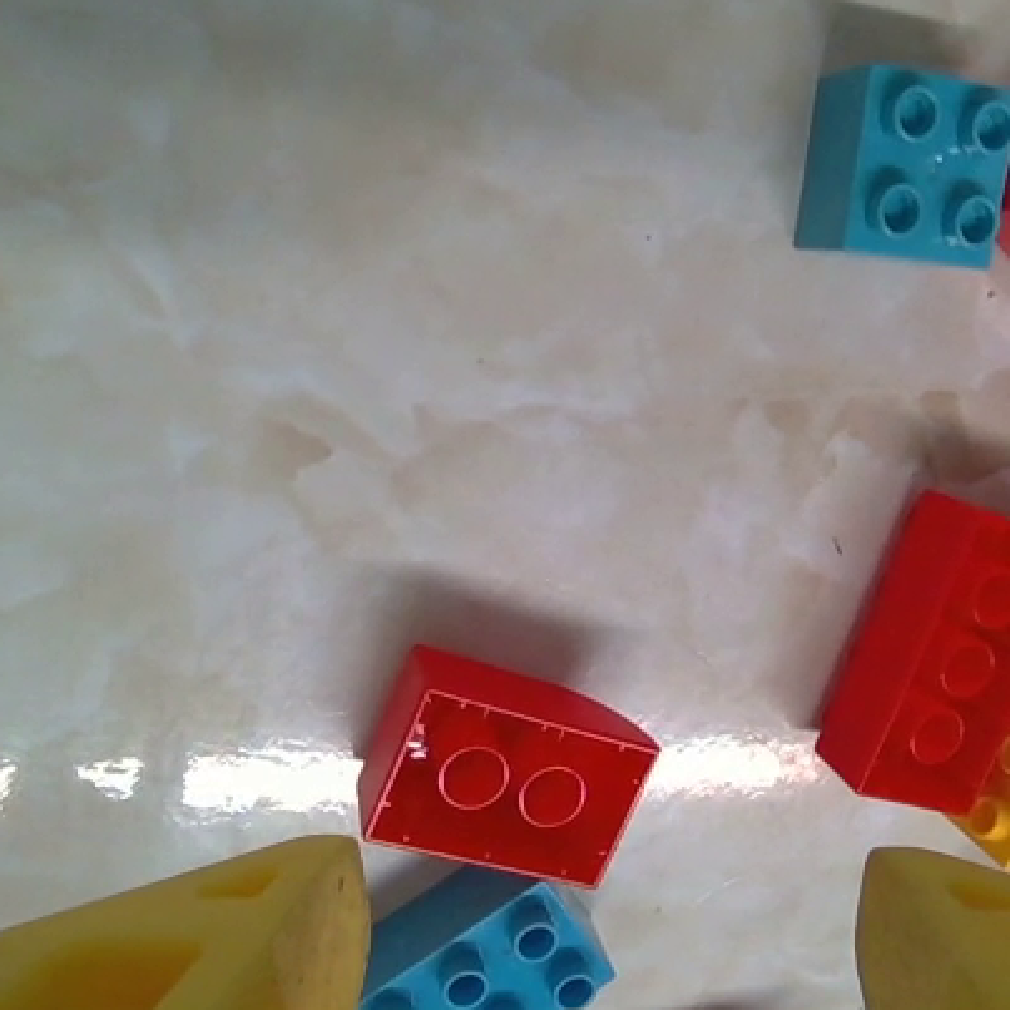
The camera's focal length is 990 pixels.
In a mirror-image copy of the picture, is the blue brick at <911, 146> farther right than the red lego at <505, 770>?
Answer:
no
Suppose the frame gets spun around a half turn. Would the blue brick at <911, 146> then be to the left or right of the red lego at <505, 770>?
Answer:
left
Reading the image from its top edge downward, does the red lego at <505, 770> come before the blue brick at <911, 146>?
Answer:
no
